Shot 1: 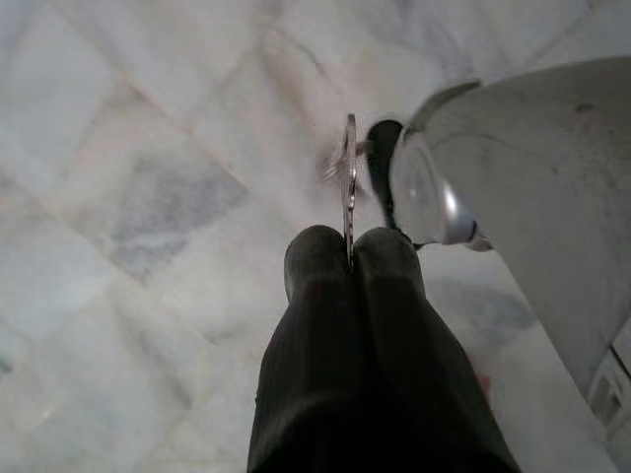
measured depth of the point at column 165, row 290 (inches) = 26
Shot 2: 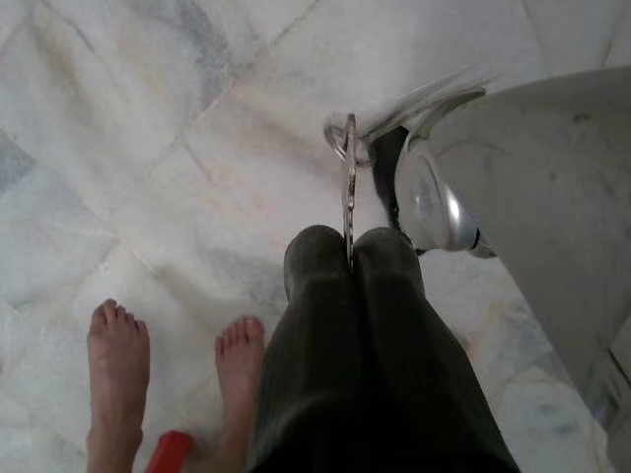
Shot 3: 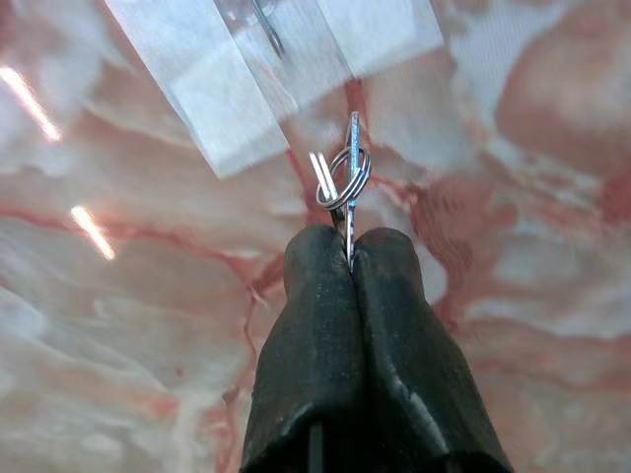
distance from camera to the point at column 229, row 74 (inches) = 6
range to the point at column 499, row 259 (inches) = 7
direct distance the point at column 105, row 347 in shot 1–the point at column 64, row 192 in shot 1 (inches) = 11
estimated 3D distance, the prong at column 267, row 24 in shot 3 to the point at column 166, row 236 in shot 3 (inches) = 4
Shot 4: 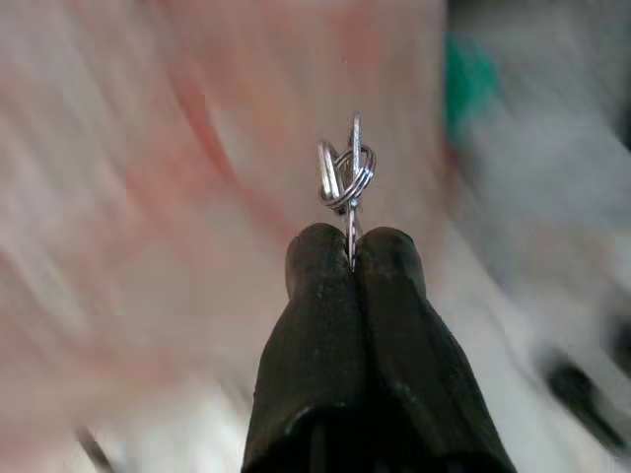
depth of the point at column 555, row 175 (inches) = 36
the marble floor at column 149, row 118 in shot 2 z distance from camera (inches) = 24
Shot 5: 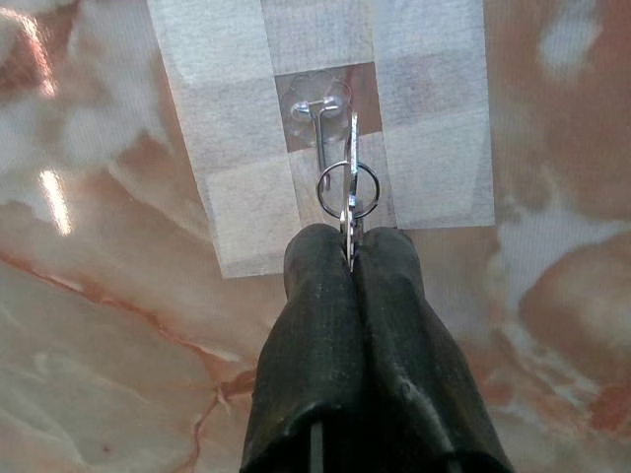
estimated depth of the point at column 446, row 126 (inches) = 5
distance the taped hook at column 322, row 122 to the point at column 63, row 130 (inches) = 3
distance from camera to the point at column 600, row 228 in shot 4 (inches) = 34
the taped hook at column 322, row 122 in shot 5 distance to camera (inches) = 5
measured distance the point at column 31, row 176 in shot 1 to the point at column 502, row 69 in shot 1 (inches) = 29
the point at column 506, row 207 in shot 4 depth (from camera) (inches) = 35
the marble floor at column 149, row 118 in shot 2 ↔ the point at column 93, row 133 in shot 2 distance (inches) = 4
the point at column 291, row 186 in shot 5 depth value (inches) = 5
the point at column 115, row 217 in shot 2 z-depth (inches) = 26
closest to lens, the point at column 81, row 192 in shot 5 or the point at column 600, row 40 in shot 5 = point at column 600, row 40 in shot 5
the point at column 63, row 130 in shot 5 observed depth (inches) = 5
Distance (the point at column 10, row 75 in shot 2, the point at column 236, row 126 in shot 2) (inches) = 14
